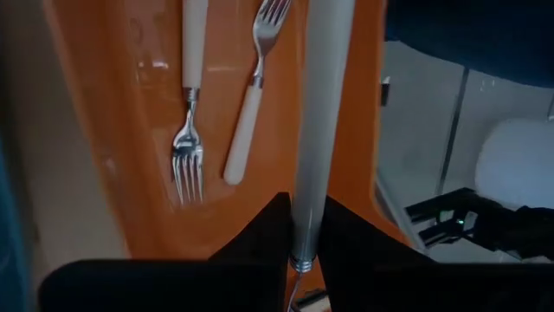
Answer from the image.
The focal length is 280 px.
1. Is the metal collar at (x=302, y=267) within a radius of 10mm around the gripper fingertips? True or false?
false
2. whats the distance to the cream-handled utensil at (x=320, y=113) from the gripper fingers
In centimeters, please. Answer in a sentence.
The distance separating the cream-handled utensil at (x=320, y=113) from the fingertips is 5.0cm.
